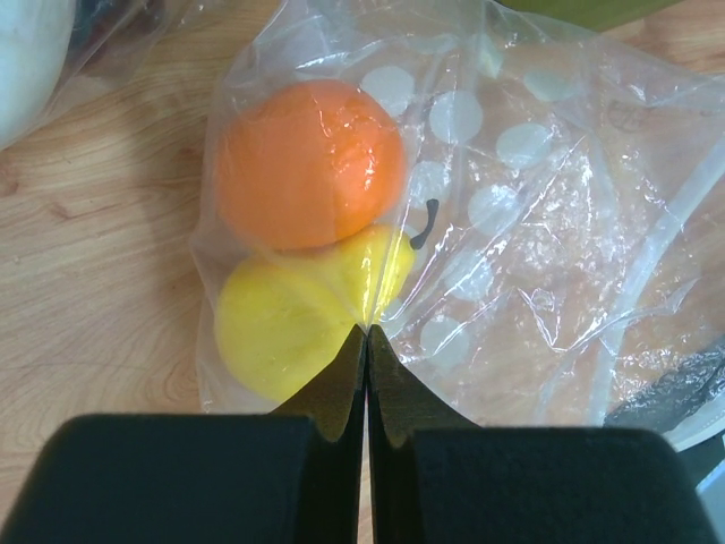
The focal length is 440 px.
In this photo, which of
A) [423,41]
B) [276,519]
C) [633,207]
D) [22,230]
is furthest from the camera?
[633,207]

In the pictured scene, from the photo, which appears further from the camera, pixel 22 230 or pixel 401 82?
pixel 401 82

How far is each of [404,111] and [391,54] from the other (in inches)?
1.26

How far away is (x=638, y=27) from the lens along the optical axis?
33.8cm

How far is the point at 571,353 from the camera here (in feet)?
1.110

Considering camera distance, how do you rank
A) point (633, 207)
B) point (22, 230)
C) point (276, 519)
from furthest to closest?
point (633, 207) > point (22, 230) > point (276, 519)

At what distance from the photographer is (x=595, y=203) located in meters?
0.333

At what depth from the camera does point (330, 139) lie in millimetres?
157

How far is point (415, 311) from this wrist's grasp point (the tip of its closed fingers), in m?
0.117

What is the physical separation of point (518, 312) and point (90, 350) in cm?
25.5

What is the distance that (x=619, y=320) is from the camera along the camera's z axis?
36.0 cm

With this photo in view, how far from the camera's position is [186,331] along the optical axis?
215 mm

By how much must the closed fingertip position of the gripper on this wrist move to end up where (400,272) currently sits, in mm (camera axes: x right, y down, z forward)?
(14, -22, 38)

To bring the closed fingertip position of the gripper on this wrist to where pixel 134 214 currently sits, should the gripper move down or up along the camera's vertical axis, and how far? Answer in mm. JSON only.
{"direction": "up", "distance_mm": 48}

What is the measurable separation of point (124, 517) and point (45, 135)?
0.687 feet

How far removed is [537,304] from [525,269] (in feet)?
0.096

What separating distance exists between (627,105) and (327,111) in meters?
0.290

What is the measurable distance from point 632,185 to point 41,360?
404 millimetres

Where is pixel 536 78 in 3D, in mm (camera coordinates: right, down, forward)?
(113, -133, 297)

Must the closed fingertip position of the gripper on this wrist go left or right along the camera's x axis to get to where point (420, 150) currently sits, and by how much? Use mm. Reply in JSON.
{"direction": "right", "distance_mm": 31}

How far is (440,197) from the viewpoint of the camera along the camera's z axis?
267 millimetres

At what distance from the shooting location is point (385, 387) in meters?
0.091

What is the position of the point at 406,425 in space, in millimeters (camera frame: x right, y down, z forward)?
(6, 24, 71)

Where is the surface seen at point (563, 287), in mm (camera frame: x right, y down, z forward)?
(143, 9, 325)

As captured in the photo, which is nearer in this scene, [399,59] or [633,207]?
[399,59]

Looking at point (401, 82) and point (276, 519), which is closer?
point (276, 519)

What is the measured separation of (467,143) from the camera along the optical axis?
0.275m
